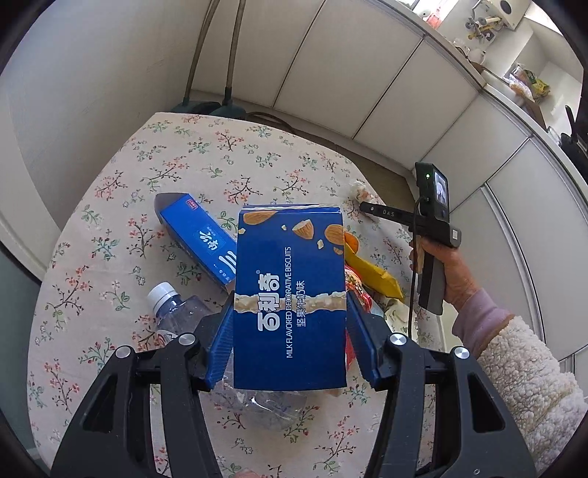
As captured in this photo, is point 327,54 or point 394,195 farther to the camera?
point 394,195

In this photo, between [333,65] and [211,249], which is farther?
[333,65]

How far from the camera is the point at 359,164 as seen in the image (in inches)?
40.69

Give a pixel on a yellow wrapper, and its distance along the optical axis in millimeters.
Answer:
(375, 276), 267 millimeters

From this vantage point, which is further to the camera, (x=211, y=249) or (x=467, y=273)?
(x=467, y=273)

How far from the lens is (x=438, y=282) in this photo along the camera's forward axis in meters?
0.273

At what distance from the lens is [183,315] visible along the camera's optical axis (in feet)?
0.549

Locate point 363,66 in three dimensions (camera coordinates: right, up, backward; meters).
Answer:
(0.275, 0.689, -0.669)

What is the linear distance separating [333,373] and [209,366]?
0.187 feet

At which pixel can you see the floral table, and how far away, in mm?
(121, 206), 232 mm

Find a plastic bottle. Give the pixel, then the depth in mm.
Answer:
(176, 313), 164 mm

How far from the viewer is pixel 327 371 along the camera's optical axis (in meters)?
0.091

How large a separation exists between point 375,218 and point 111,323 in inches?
17.35

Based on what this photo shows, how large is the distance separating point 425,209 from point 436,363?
262mm

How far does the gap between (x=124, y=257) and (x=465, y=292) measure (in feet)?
1.454

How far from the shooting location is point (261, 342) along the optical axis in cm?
9.6

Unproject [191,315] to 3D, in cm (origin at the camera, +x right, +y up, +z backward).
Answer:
(-8.7, -6.4, -17.2)

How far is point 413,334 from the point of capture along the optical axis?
0.271 metres

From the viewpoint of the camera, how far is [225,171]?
0.320 metres

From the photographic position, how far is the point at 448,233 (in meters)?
0.244

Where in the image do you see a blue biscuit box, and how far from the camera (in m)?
[290, 294], 0.102 m
